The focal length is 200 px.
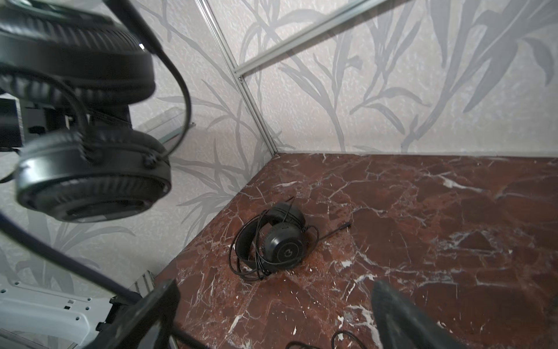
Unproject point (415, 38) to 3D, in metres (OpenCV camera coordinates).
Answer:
(0.329, -0.295, 0.450)

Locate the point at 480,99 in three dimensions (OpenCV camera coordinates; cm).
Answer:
(46.9, -15.9, 44.0)

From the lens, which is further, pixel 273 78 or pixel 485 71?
pixel 273 78

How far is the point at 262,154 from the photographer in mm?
1032

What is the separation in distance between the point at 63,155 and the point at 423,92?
0.67 m

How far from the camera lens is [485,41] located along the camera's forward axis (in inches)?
15.23

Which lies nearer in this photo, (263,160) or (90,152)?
(90,152)

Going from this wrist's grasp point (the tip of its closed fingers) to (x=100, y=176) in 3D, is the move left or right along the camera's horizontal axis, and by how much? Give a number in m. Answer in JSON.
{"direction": "left", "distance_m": 0.120}

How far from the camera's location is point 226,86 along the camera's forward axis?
34.13 inches

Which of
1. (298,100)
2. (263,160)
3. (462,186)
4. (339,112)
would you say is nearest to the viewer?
(462,186)

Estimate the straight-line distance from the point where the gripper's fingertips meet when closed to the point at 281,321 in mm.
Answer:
370

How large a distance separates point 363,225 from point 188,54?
0.82 meters

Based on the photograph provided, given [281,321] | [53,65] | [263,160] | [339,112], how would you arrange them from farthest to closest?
[263,160], [339,112], [281,321], [53,65]

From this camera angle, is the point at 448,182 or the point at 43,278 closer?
the point at 448,182

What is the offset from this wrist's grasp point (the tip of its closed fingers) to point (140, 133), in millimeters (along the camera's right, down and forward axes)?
(-106, -83, 66)

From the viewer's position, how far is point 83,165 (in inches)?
5.26

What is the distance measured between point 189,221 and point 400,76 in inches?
33.58

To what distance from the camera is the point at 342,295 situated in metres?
0.38

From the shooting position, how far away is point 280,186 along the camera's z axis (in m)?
0.75

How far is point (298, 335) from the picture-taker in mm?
358

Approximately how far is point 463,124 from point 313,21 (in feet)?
1.53

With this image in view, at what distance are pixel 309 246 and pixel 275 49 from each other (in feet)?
1.99

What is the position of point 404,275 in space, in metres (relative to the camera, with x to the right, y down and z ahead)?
(0.239, 0.169, 0.353)

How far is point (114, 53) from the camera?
0.14 metres

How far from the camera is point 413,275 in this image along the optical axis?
0.35m

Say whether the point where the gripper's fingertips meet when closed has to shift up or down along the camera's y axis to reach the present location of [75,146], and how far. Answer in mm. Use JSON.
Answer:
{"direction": "up", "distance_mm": 69}

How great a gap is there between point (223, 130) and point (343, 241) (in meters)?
0.66
